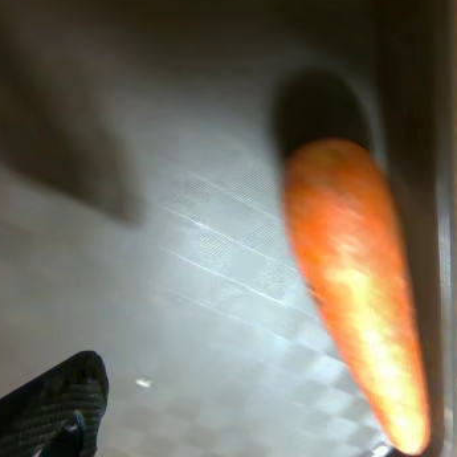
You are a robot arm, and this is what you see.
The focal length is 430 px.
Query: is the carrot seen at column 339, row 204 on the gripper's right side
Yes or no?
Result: yes
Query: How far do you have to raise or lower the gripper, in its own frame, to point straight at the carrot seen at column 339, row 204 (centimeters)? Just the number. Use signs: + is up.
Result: 3.1
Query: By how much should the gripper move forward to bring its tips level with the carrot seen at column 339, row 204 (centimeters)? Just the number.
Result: 2.0
